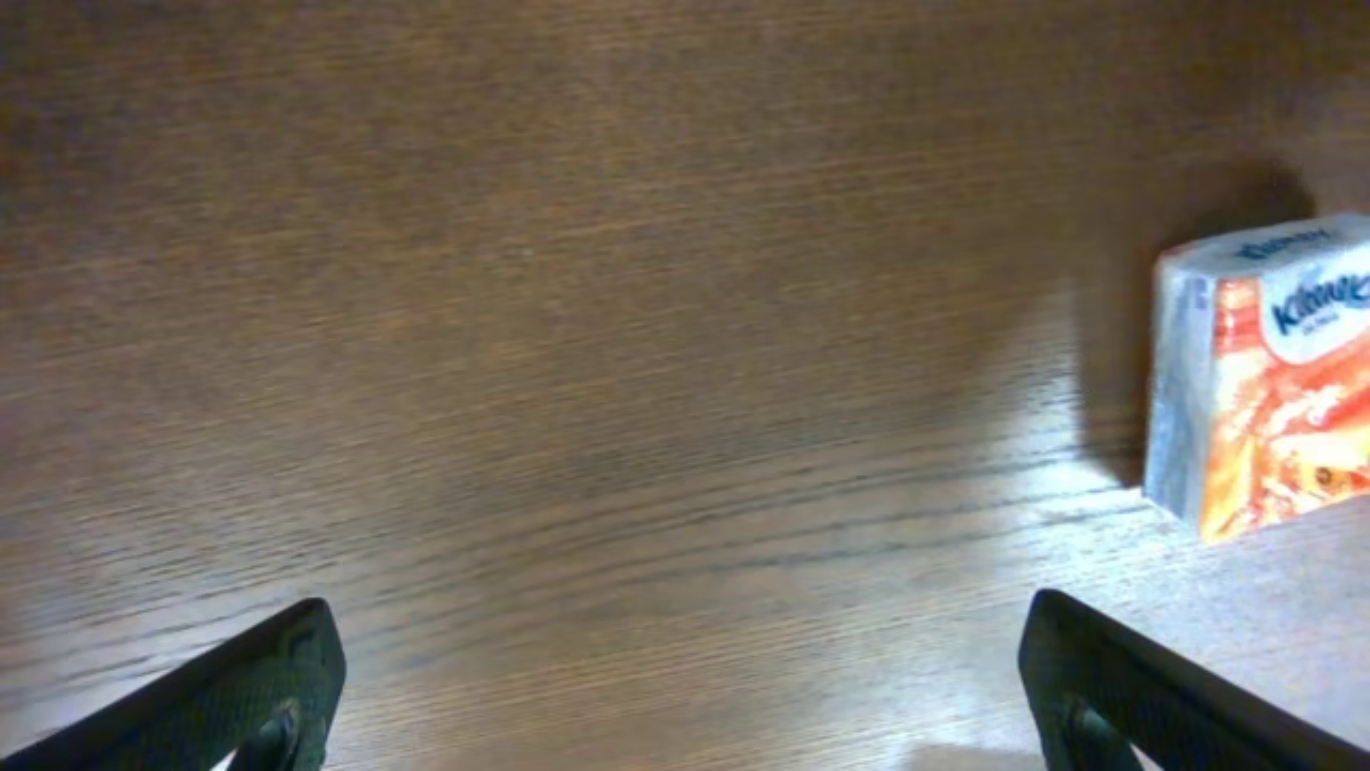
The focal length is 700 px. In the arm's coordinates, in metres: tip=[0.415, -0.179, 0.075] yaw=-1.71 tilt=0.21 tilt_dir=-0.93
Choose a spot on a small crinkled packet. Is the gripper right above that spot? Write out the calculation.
Small crinkled packet: pixel (1257, 435)
Going straight down, the gripper lands at: (634, 420)
Error right in the image ≈ 0.154 m
Error up in the image ≈ -0.001 m
Image right, in the arm's axes = (cos(yaw), sin(yaw)) = (cos(-1.71), sin(-1.71)) = (-0.139, -0.990)
Image up, in the arm's axes = (-sin(yaw), cos(yaw)) = (0.990, -0.139)
Move = error right × image right + error up × image up = 0.154 × (-0.139, -0.990) + (-0.001) × (0.990, -0.139) = (-0.022, -0.152) m
New position = tip + move = (0.415, -0.179) + (-0.022, -0.152) = (0.393, -0.331) m
Length of the move = √((-0.022)² + (-0.152)²) = 0.154 m
Lined up (within 0.02 m)? 0.154 ≥ 0.02, so no
